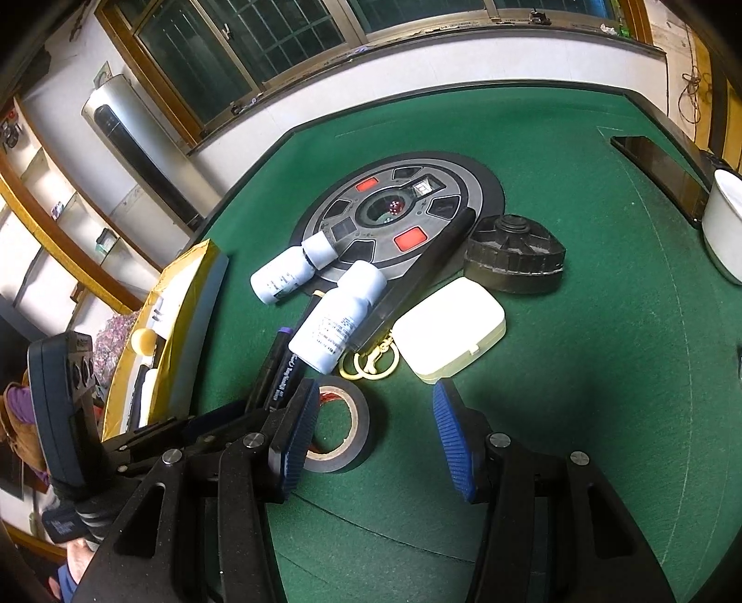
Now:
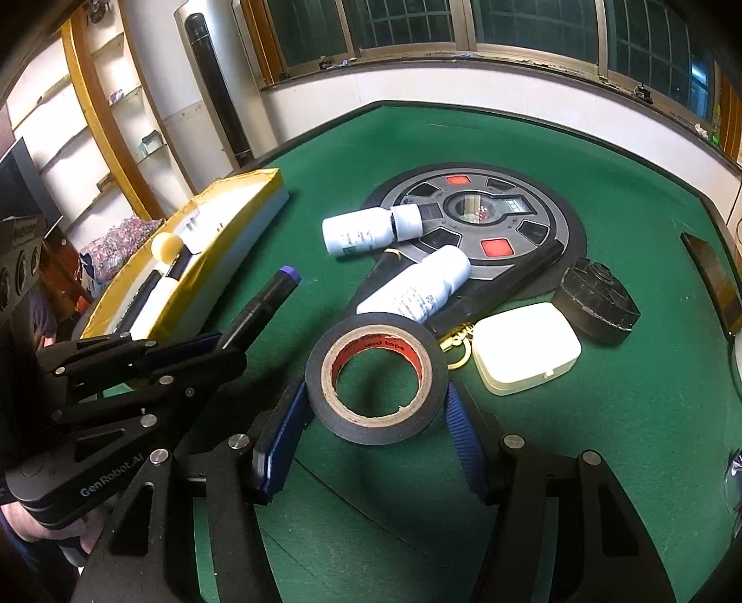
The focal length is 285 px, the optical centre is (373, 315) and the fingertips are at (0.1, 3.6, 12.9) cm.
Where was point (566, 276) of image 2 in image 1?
[467, 246]
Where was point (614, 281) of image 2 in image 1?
[530, 225]
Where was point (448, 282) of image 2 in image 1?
[361, 298]
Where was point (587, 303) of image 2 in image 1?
[496, 264]
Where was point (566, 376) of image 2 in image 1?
[505, 341]
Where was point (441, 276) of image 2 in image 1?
[352, 295]
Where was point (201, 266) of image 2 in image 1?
[169, 353]
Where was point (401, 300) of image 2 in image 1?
[319, 332]
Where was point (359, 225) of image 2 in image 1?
[279, 270]
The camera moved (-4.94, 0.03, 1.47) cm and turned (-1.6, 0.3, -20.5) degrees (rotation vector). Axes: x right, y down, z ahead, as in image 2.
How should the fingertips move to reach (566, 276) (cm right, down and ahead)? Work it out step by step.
Match in image 1: (467, 246)
Lens distortion: too large to triangulate
Depth by eye ≈ 14.3 cm
Right of the camera ≈ 11.7 cm
Down from the camera ≈ -2.3 cm
Offset = (right, down, depth) - fingertips = (11.7, -2.3, 14.3) - (0.1, 3.6, 12.9) = (11.6, -5.9, 1.4) cm
If I closed now, would that point be between the fingertips? no
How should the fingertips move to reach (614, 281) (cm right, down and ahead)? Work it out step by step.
Match in image 1: (530, 225)
Lens distortion: too large to triangulate
Depth by eye ≈ 14.0 cm
Right of the camera ≈ 16.3 cm
Down from the camera ≈ -2.3 cm
Offset = (right, down, depth) - fingertips = (16.3, -2.3, 14.0) - (0.1, 3.6, 12.9) = (16.2, -5.9, 1.1) cm
If I closed now, would that point be between the fingertips? no
